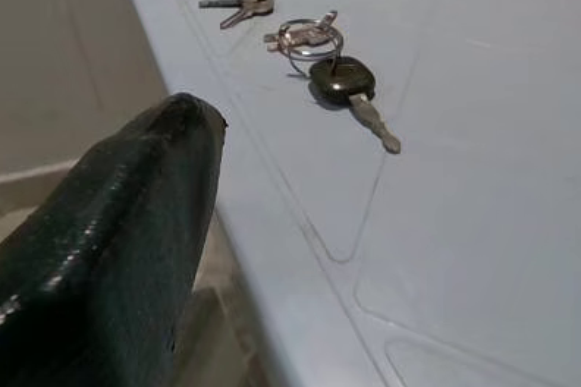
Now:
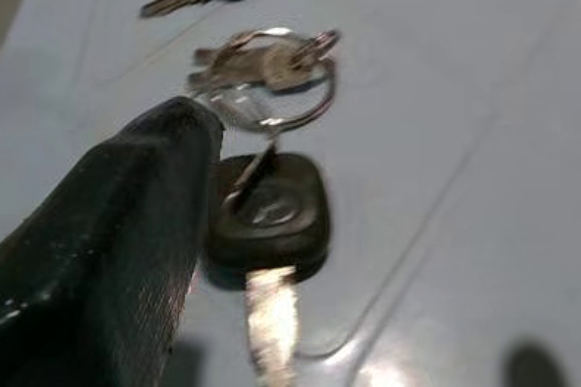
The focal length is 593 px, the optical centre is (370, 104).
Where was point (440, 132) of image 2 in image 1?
[403, 45]
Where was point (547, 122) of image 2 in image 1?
[449, 34]
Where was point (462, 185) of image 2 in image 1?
[422, 60]
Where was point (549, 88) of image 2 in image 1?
[444, 22]
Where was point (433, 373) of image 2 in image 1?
[440, 115]
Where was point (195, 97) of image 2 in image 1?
[277, 52]
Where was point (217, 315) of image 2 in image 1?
[342, 116]
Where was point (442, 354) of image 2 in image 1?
[441, 109]
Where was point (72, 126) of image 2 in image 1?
[223, 74]
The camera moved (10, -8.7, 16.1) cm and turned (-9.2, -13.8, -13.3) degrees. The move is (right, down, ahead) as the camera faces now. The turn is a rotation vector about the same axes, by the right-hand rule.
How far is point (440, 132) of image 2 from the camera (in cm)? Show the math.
In image 1: (403, 45)
Lens distortion: small
Without the rotation = (403, 45) rotated by (9.2, 13.8, 13.3) degrees = (579, -31)
Disparity in y = -31 - 132 = -163 px
Pixels from centre = -31 - 104 = -135 px
Depth = (focal length * move down - pixels from centre * move ahead) / disparity = (593 * (-8.7) - (-135) * 16.1) / (-163) = (-5159.1 - (-2173.5)) / (-163) = -2985.6 / (-163) = 18.3 cm
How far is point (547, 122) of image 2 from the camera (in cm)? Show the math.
In image 1: (449, 34)
Lens distortion: small
Without the rotation = (449, 34) rotated by (9.2, 13.8, 13.3) degrees = (634, -33)
Disparity in y = -33 - 122 = -155 px
Pixels from centre = -33 - 104 = -137 px
Depth = (focal length * move down - pixels from centre * move ahead) / disparity = (593 * (-8.7) - (-137) * 16.1) / (-155) = (-5159.1 - (-2205.7)) / (-155) = -2953.4 / (-155) = 19.1 cm
